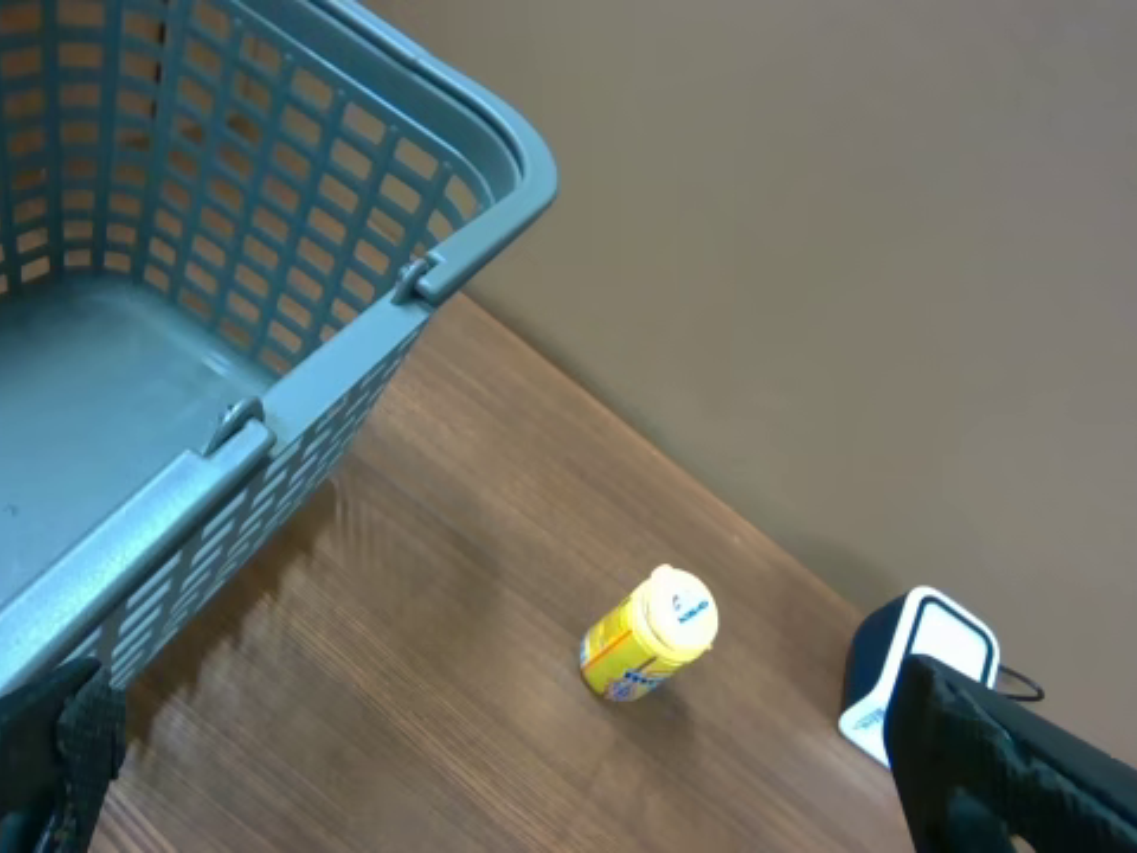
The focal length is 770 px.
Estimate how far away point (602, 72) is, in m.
0.610
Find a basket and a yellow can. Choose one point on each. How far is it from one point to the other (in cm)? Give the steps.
Basket: pixel (129, 214), depth ≈ 50.5 cm
Yellow can: pixel (650, 638), depth ≈ 47.4 cm
Offset across the image ≈ 43.4 cm
Depth offset = 50.5 - 47.4 = 3.1 cm
Straight-line distance = sqrt(offset across the image^2 + depth offset^2) = sqrt(43.4^2 + 3.1^2) = 43.5 cm
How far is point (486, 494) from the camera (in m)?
0.603
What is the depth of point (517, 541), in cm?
58.7
